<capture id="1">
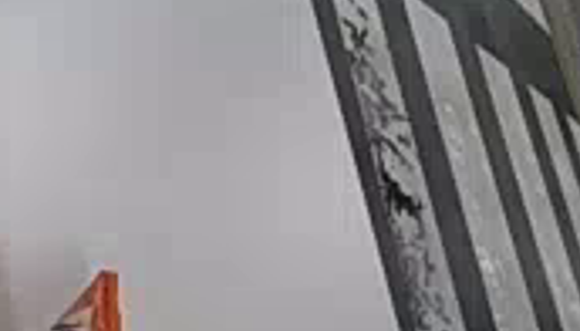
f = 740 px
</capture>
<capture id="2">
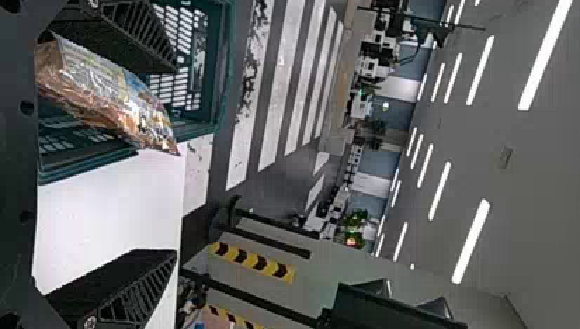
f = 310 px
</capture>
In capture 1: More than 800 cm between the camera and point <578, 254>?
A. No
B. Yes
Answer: A
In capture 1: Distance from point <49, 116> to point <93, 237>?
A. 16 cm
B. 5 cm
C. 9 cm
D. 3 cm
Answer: B
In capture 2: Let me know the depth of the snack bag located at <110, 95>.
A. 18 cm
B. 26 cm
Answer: B
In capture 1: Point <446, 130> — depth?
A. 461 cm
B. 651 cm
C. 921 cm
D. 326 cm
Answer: D
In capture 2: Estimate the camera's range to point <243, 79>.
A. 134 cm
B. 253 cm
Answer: B
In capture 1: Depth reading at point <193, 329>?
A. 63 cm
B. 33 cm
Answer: B
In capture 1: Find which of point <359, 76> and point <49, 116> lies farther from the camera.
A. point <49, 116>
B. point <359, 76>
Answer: B
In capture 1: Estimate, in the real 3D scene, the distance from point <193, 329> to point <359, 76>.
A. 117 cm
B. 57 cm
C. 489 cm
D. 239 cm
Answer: D
